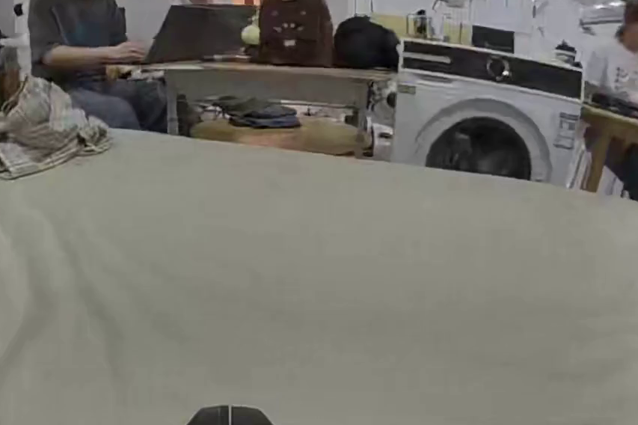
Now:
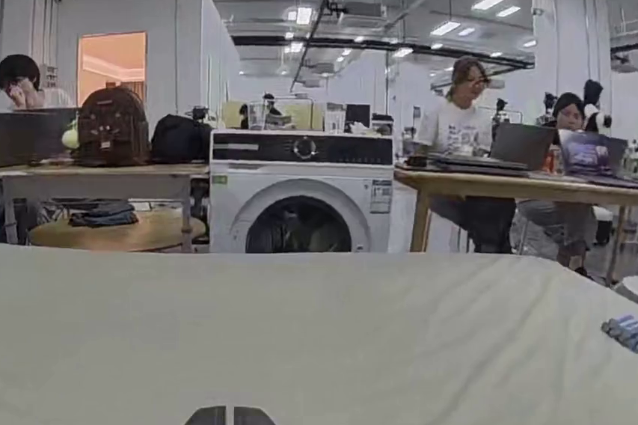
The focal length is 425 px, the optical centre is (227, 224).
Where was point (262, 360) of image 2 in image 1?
[515, 281]
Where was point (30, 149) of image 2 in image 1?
[202, 44]
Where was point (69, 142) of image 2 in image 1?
[249, 38]
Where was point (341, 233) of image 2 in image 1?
[518, 162]
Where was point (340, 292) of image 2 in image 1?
[556, 223]
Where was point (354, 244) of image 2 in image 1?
[534, 175]
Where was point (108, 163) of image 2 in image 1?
[290, 62]
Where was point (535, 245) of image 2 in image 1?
out of view
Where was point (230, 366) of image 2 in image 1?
[488, 283]
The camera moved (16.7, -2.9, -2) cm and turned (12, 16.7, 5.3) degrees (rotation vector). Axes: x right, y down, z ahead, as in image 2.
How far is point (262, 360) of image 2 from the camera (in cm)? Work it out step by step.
In image 1: (515, 281)
Lens distortion: too large to triangulate
Depth by eye ~ 49.3 cm
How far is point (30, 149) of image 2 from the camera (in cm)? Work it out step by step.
In image 1: (202, 44)
Lens distortion: too large to triangulate
Depth by eye ~ 148.9 cm
